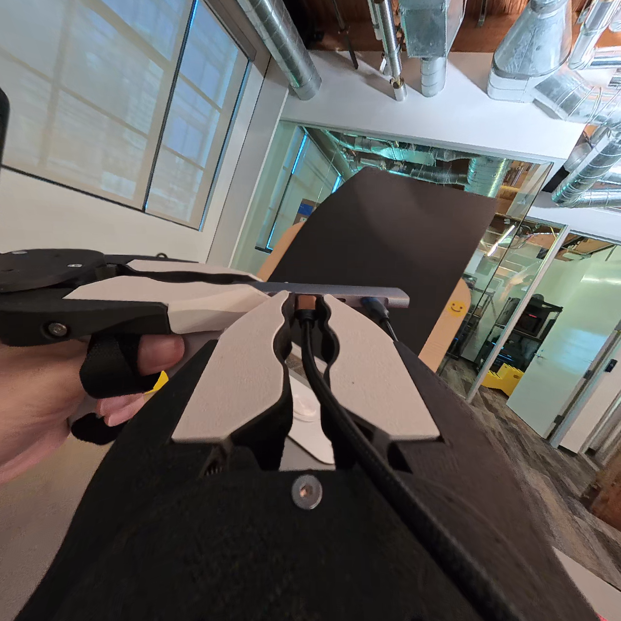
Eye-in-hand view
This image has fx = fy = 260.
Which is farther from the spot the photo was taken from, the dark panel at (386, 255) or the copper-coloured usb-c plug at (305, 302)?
I'd go with the dark panel.
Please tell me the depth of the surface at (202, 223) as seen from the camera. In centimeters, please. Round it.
I'd say 333 cm.
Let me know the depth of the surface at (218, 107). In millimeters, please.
That's 2968 mm.
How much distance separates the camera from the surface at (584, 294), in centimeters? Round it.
Somewhere near 355 cm.
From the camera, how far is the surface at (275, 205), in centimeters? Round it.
Maybe 440 cm.
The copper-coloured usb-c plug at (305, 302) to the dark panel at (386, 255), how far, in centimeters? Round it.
roughly 34 cm
